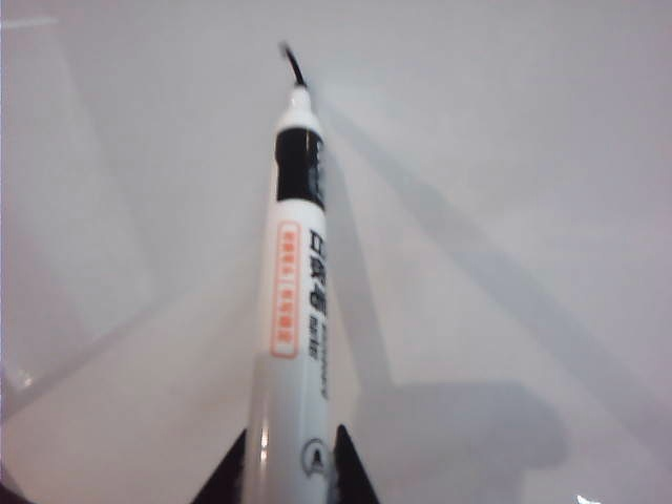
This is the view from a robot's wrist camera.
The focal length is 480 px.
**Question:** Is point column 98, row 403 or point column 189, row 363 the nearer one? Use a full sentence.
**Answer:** Looking at point column 98, row 403 and point column 189, row 363, the camera sits closer to point column 189, row 363.

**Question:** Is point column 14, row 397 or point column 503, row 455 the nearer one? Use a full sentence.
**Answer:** Looking at point column 14, row 397 and point column 503, row 455, the camera sits closer to point column 503, row 455.

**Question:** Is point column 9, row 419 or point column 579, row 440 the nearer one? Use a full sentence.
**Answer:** Looking at point column 9, row 419 and point column 579, row 440, the camera sits closer to point column 579, row 440.

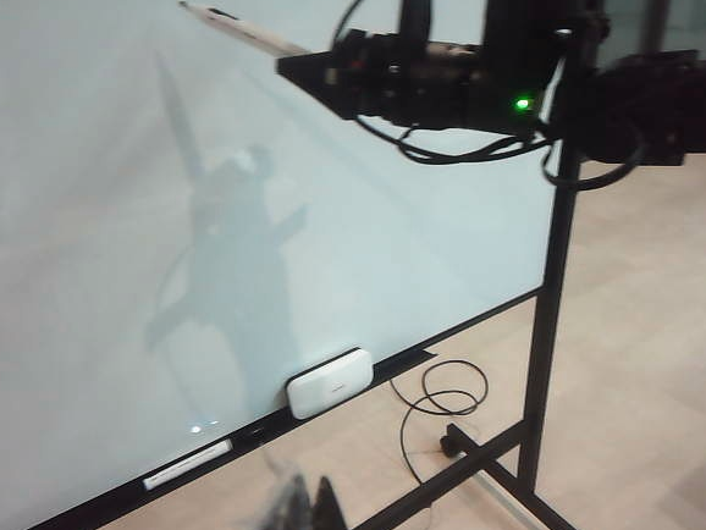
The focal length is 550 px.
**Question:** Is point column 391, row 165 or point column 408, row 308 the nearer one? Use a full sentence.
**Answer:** Looking at point column 391, row 165 and point column 408, row 308, the camera sits closer to point column 391, row 165.

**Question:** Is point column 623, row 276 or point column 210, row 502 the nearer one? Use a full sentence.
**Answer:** Looking at point column 623, row 276 and point column 210, row 502, the camera sits closer to point column 210, row 502.

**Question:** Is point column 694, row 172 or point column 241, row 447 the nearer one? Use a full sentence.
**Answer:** Looking at point column 694, row 172 and point column 241, row 447, the camera sits closer to point column 241, row 447.

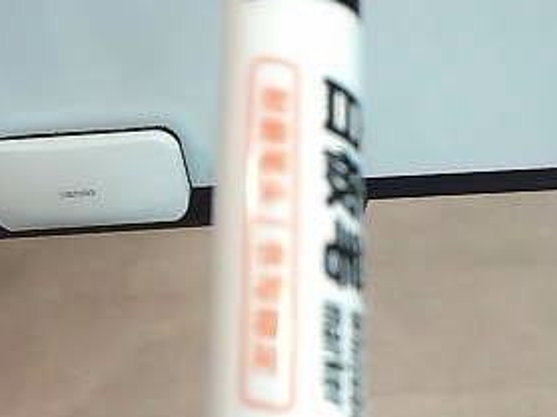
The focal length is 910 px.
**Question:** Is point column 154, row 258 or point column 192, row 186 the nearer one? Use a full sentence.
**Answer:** Looking at point column 154, row 258 and point column 192, row 186, the camera sits closer to point column 192, row 186.

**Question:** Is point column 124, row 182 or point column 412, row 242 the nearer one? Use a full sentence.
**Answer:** Looking at point column 124, row 182 and point column 412, row 242, the camera sits closer to point column 124, row 182.

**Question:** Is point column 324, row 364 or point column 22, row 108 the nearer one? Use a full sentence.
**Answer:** Looking at point column 324, row 364 and point column 22, row 108, the camera sits closer to point column 324, row 364.

